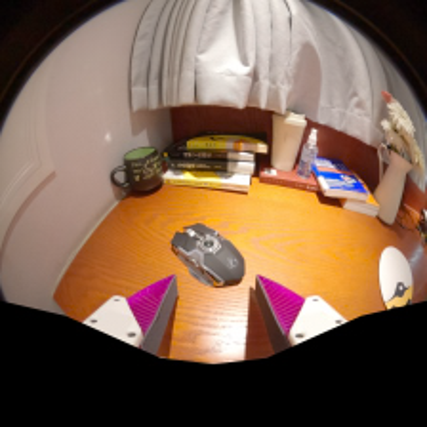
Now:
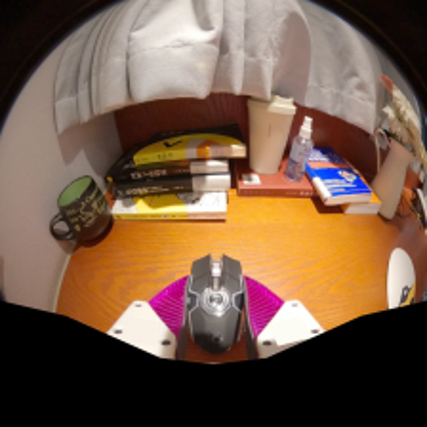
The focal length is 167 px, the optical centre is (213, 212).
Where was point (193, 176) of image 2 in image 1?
[228, 161]
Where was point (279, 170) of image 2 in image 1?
[293, 170]
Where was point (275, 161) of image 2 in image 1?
[290, 161]
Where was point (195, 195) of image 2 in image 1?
[228, 173]
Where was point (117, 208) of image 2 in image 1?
[168, 175]
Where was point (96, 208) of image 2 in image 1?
[155, 168]
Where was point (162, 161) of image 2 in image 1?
[208, 148]
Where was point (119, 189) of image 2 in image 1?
[172, 162]
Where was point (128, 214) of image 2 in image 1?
[176, 179]
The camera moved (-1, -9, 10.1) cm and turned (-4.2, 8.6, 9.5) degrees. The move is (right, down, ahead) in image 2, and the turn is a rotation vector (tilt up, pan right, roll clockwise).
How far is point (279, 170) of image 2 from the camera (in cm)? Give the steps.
Same point in image 1: (293, 170)
Lens distortion: too large to triangulate
Estimated depth ≈ 33.9 cm
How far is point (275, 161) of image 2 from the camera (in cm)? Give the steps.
Same point in image 1: (290, 161)
Lens distortion: too large to triangulate
Estimated depth ≈ 30.8 cm
